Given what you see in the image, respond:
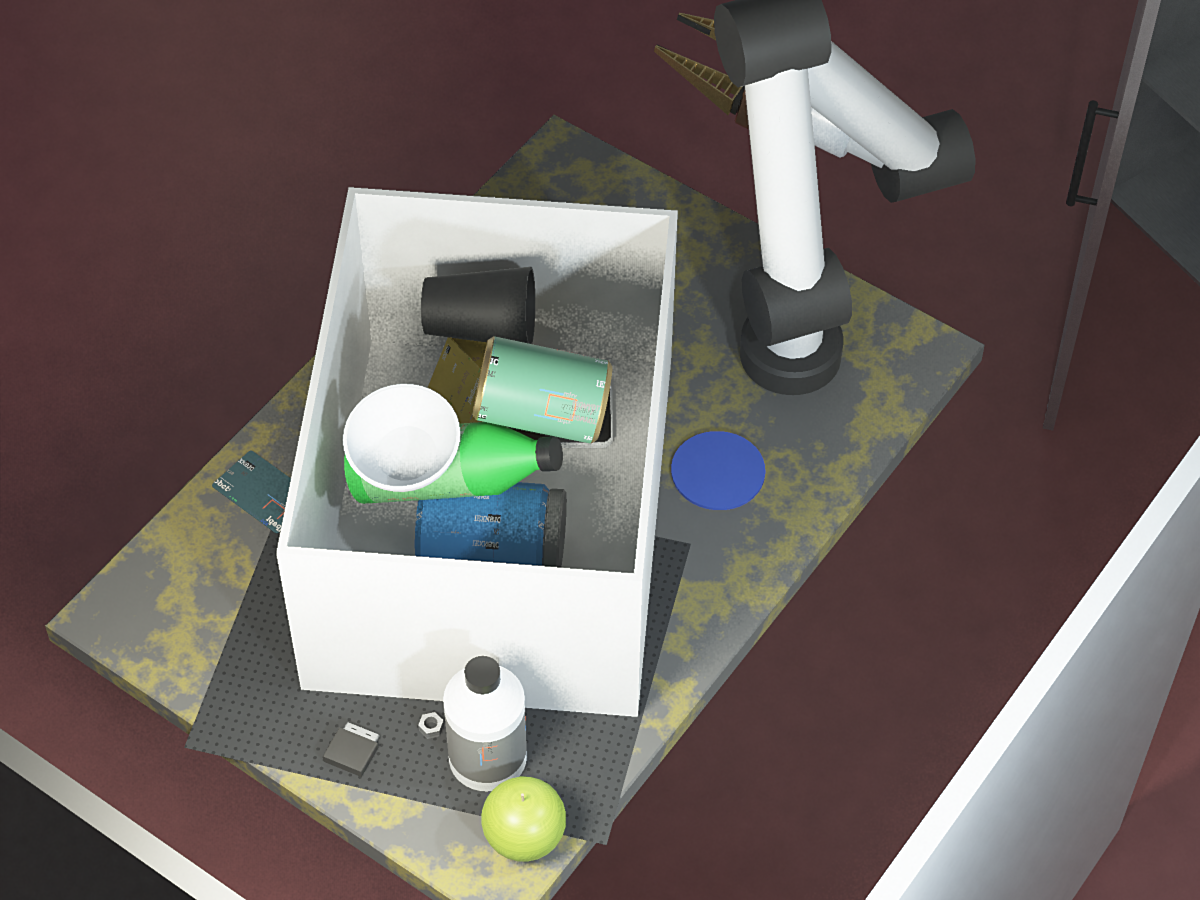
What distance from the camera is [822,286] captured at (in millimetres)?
2385

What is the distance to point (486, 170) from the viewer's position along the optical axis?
141.66 inches

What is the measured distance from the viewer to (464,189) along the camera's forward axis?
3577 mm

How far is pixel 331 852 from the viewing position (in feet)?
9.766

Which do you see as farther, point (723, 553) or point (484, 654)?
point (723, 553)

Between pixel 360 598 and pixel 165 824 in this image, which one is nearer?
pixel 360 598

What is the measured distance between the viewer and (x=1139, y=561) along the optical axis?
6.922ft

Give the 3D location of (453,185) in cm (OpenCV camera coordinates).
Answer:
(-20.5, -37.0, 358.1)

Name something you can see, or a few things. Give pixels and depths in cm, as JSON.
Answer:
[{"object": "jar", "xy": [495, 527], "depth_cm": 227.7}, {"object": "coaster", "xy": [718, 470], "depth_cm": 240.9}]

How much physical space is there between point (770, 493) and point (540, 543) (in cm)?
24.8

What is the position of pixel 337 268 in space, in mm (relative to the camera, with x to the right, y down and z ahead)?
(-233, -161, 2271)

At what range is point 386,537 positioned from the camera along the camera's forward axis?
236.4 centimetres

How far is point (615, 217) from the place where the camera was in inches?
91.20

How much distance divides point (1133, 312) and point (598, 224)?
133.8 cm

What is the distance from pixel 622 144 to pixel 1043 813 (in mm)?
1519

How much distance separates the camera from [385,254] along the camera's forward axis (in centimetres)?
238.9

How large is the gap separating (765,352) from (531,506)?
313mm

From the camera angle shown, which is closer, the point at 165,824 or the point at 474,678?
the point at 474,678
